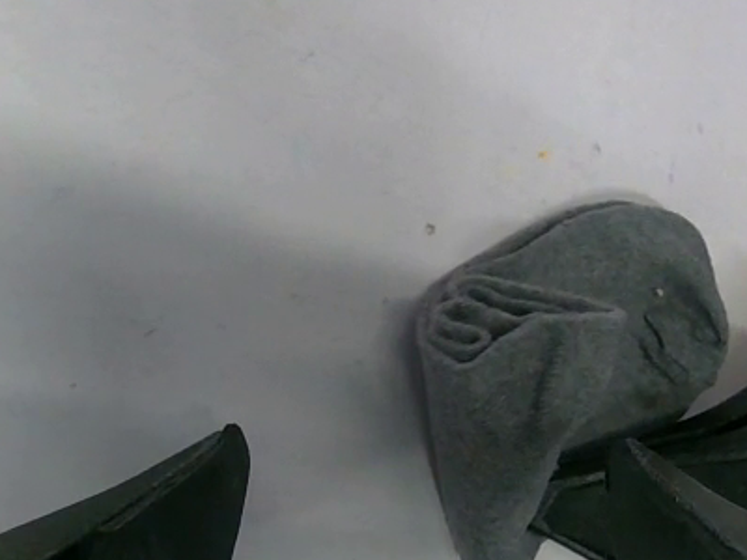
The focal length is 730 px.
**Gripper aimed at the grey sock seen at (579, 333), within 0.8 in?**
No

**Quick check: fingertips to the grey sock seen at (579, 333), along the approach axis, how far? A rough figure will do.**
4 cm

